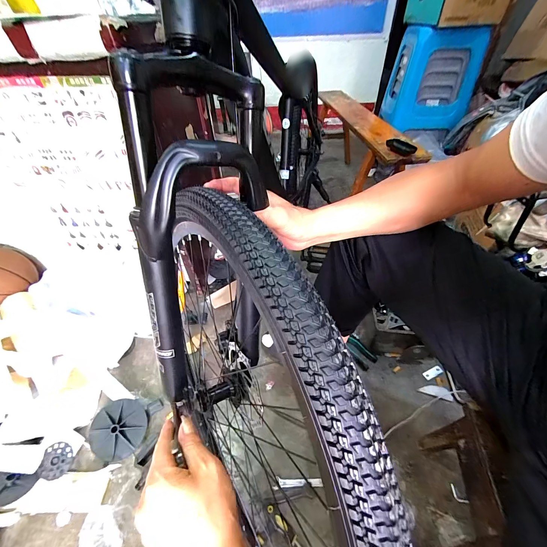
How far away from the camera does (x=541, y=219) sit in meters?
0.64

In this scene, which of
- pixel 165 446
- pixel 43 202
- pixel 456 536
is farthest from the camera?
pixel 43 202

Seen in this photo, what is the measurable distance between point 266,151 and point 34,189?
74.0 cm

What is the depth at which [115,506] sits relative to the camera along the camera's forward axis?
1.790 feet

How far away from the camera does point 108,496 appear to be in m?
0.59

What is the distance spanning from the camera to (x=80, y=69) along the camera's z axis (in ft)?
1.76

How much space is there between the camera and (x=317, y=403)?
6.81 inches

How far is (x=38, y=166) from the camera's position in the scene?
0.72m

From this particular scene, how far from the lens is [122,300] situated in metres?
0.85

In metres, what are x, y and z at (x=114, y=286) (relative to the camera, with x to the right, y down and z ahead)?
(-0.511, 0.040, 0.841)

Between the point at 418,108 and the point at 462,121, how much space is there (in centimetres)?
22.3

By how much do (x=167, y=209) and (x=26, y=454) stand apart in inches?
30.10

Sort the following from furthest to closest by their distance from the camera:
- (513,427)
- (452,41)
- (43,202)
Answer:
1. (452,41)
2. (43,202)
3. (513,427)

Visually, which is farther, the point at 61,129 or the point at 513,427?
the point at 61,129

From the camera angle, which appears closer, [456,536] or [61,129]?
[456,536]

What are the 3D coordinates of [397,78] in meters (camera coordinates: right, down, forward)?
(0.719, -1.132, 1.526)

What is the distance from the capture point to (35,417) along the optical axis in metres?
0.67

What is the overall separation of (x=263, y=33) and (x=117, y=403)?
0.86 meters

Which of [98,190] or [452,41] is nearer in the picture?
[98,190]

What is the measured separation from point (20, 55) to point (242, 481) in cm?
92.5

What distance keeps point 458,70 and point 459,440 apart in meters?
1.60

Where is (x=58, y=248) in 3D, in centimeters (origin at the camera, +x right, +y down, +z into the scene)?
(-75.8, -9.0, 92.7)

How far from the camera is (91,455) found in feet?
2.14
